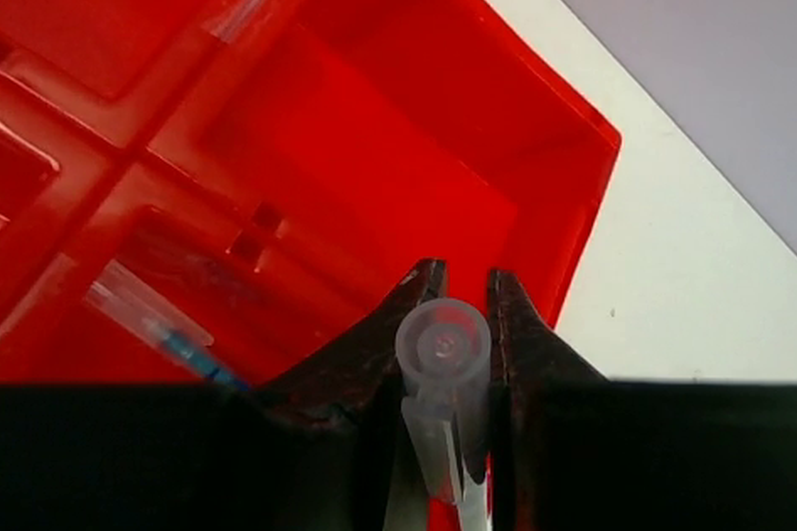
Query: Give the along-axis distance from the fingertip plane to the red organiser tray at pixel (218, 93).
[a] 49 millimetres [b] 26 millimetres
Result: a
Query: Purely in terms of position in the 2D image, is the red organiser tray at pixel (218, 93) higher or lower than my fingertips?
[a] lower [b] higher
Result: b
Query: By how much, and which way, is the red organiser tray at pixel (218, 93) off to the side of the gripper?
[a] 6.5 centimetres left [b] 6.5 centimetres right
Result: a
